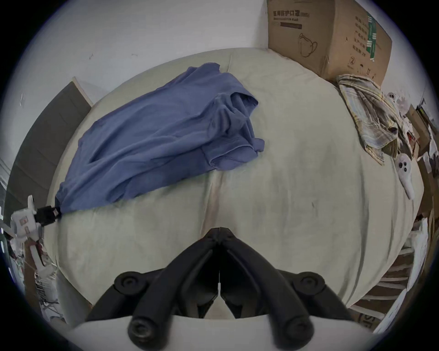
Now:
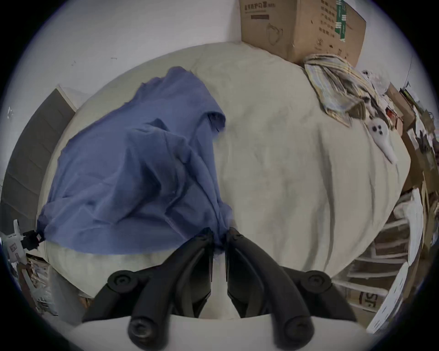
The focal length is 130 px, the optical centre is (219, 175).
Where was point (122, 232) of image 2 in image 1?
hidden
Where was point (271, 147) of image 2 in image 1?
[325, 197]
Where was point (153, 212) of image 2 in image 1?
hidden
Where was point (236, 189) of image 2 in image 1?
[294, 245]
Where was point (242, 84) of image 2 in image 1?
[289, 107]
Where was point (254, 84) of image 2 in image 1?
[301, 109]
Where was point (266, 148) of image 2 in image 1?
[322, 198]
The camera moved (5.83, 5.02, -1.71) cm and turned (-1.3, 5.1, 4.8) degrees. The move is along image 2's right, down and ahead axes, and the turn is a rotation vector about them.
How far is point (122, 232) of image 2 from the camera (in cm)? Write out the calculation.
Same point in image 1: hidden, so can't triangulate
Depth by eye ≈ 13.2 cm
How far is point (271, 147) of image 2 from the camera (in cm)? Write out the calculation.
Same point in image 1: (325, 197)
Lens distortion: too large to triangulate
Depth by eye ≈ 15.8 cm
